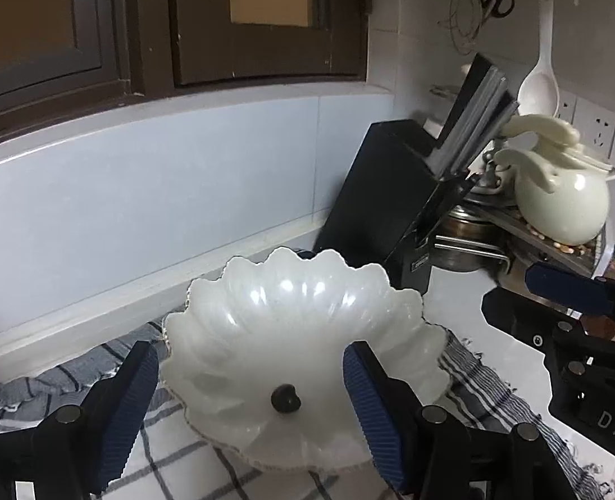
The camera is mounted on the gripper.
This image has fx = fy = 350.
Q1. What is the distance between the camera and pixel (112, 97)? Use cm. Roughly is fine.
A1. 34 cm

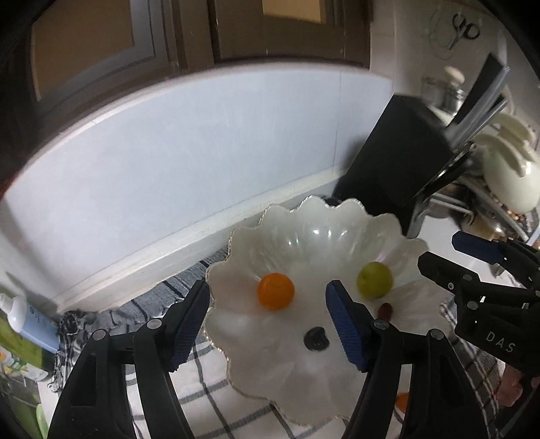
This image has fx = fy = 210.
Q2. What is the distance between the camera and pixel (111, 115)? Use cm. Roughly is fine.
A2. 14 cm

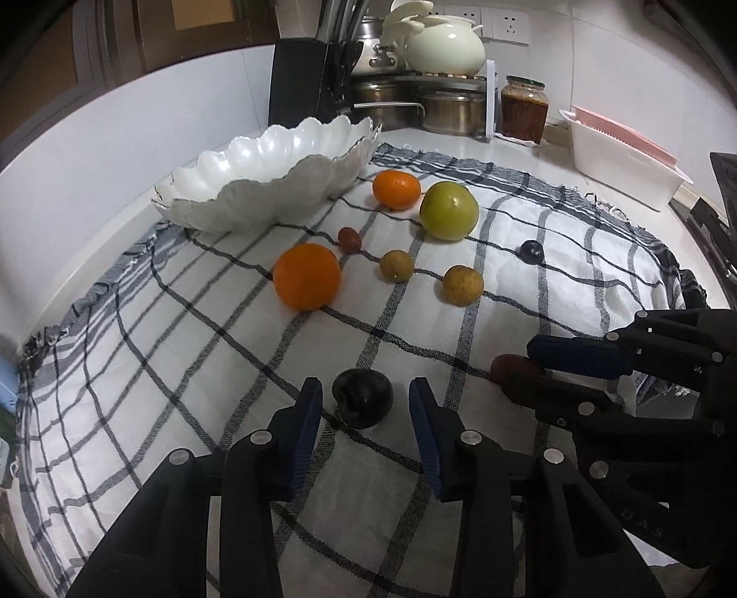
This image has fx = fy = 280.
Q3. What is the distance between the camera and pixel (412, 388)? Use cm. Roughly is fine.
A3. 11 cm

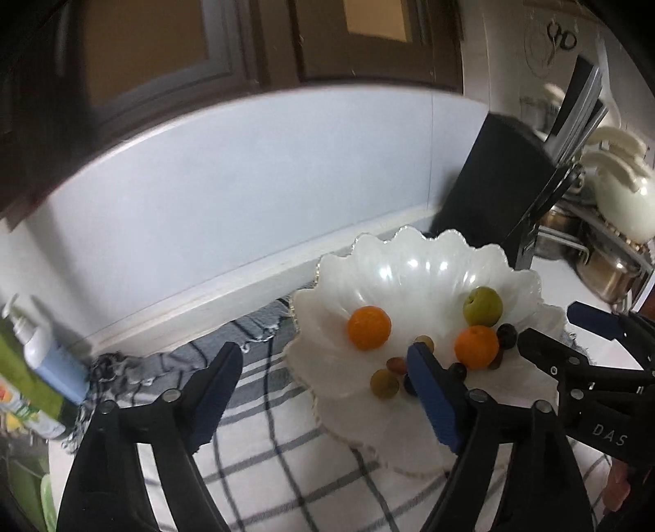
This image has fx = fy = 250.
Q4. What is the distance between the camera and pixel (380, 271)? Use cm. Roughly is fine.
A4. 30 cm

